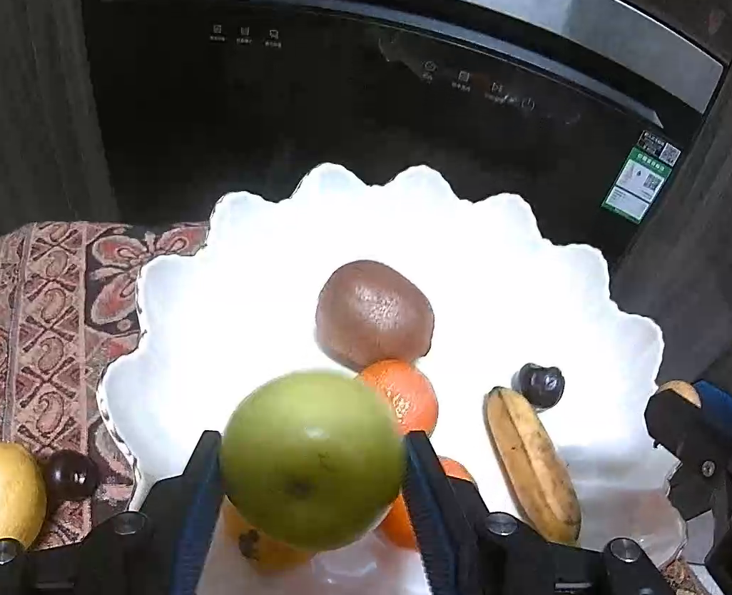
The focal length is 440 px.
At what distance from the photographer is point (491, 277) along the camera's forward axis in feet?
0.907

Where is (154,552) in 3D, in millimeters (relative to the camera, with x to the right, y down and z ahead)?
(-35, 43, 59)

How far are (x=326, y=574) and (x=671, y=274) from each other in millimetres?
418

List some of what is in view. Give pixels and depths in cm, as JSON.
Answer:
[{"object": "kiwi", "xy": [374, 312], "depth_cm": 21.2}, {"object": "white scalloped bowl", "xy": [190, 300], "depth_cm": 19.9}, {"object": "small banana", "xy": [531, 463], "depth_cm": 19.5}, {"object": "dark plum", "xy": [537, 383], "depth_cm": 23.4}, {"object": "dark cherry-like fruit", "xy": [70, 472], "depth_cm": 15.8}, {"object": "green apple", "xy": [313, 460], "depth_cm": 8.6}]

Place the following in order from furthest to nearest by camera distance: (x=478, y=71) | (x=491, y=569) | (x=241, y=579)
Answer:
(x=478, y=71) > (x=241, y=579) > (x=491, y=569)

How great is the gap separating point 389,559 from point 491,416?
0.303 feet

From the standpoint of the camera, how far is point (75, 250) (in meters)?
0.269

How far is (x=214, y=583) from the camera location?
0.399 feet

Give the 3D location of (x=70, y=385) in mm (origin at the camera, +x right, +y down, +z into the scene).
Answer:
(-166, 48, 204)

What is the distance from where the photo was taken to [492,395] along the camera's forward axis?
0.751ft

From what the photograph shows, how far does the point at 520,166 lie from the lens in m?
0.356

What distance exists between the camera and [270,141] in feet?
1.326

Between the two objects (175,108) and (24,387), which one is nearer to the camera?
(24,387)

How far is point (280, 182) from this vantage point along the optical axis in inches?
17.25

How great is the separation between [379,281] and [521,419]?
0.103 meters

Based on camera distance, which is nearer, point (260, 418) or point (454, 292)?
point (260, 418)

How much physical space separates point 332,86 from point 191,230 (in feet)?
0.573

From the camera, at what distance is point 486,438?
0.227 metres
